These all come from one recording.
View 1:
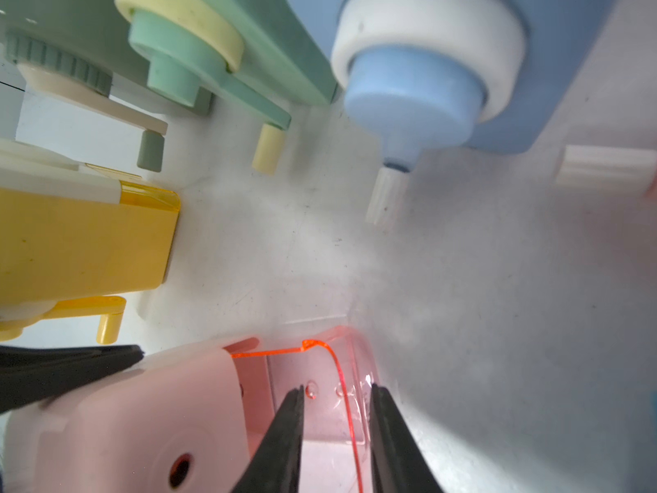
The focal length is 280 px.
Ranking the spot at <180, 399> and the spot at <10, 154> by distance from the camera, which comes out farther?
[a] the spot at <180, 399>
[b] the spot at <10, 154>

[b] the spot at <10, 154>

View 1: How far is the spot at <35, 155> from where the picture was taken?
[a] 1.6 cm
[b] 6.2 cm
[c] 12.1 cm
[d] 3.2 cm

[c] 12.1 cm

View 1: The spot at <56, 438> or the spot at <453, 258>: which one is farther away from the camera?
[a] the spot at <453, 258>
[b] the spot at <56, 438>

[a] the spot at <453, 258>

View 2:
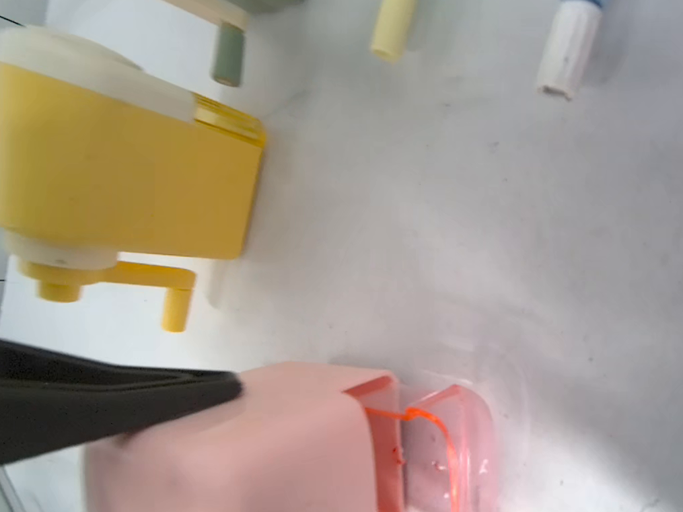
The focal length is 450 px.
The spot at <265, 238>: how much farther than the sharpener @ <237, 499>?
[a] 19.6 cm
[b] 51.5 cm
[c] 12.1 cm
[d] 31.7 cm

[c] 12.1 cm

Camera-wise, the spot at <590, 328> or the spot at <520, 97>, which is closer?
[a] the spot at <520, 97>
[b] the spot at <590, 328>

[b] the spot at <590, 328>

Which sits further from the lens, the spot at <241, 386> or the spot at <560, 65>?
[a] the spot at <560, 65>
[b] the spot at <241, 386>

[b] the spot at <241, 386>

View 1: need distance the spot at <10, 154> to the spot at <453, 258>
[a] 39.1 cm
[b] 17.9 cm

[b] 17.9 cm

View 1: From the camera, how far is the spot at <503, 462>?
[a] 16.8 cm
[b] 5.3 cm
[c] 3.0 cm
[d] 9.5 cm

[d] 9.5 cm

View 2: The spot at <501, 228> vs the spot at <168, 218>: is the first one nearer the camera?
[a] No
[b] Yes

[b] Yes

